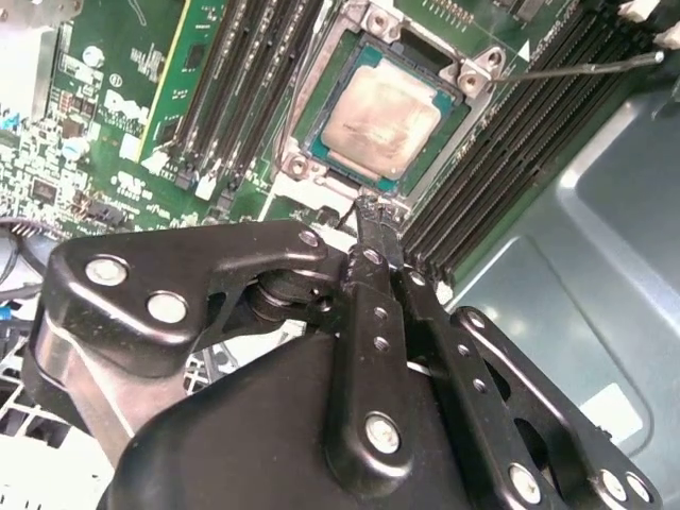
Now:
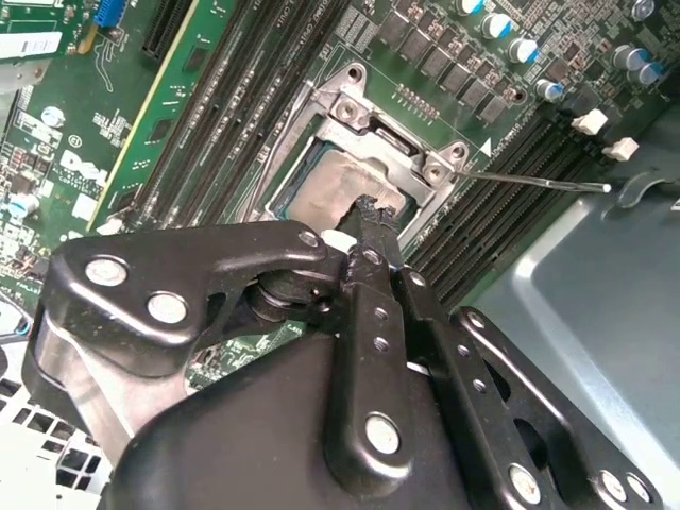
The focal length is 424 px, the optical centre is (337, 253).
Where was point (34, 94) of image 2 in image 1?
[74, 34]
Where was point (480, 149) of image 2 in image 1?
[518, 53]
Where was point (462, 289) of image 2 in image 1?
[503, 206]
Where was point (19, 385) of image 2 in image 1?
hidden
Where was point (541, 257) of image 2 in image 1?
[585, 167]
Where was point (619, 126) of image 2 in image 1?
[673, 9]
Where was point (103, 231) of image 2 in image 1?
[149, 165]
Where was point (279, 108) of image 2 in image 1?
[309, 27]
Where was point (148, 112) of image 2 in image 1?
[182, 37]
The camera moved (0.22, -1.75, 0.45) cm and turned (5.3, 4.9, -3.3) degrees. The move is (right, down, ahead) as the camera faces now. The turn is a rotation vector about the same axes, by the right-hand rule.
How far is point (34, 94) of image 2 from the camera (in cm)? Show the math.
In image 1: (74, 34)
Lens distortion: small
With the camera's turn undone = (74, 34) rotated by (-5.3, -4.9, 3.3) degrees = (47, 55)
Disparity in y = 55 - 94 = -39 px
Pixels from centre = 55 - 253 = -198 px
Depth = (focal length * move down - pixels from centre * move ahead) / disparity = (424 * (-1.75) - (-198) * 0.45) / (-39) = (-742 - (-89.1)) / (-39) = -652.9 / (-39) = 16.7 cm
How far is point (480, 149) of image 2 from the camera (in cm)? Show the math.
In image 1: (518, 53)
Lens distortion: small
With the camera's turn undone = (518, 53) rotated by (-5.3, -4.9, 3.3) degrees = (480, 113)
Disparity in y = 113 - 149 = -36 px
Pixels from centre = 113 - 253 = -140 px
Depth = (focal length * move down - pixels from centre * move ahead) / disparity = (424 * (-1.75) - (-140) * 0.45) / (-36) = (-742 - (-63)) / (-36) = -679 / (-36) = 18.9 cm
